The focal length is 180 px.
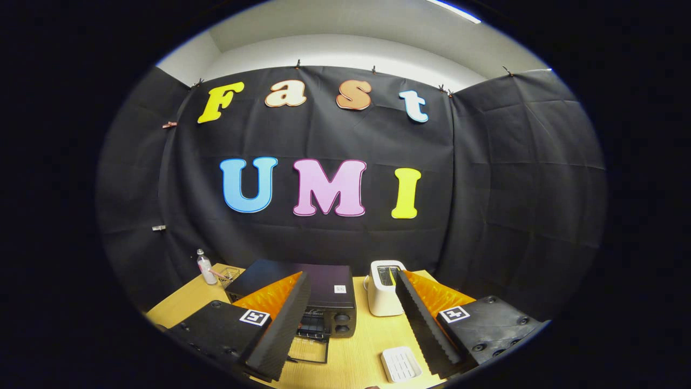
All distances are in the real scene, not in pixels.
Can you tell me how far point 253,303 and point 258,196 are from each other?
821mm

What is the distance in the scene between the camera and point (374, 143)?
884mm

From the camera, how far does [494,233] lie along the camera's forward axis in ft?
2.394

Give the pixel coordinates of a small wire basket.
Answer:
(229, 275)

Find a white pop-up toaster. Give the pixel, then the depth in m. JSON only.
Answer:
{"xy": [384, 289], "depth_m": 0.447}

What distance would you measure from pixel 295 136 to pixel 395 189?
609mm

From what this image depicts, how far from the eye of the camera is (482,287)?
716mm

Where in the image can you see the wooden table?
[367,345]

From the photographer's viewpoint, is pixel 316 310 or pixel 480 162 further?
pixel 480 162

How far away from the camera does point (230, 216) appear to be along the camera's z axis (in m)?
0.766

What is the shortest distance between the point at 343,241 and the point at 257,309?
0.826m

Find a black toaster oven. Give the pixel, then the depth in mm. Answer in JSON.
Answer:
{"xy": [324, 292], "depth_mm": 379}

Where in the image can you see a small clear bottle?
[205, 268]

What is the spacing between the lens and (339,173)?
2.818 feet

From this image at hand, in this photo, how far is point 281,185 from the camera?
811mm

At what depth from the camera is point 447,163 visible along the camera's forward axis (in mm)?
985

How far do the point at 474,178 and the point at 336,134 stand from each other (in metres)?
0.860

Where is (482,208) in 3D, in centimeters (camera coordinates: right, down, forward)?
(77.2, 4.4, 82.3)

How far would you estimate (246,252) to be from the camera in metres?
0.792

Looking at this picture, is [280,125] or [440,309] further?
[280,125]

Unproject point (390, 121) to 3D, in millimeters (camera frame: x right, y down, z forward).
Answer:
(226, -520, 894)

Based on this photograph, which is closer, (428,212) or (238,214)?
(238,214)
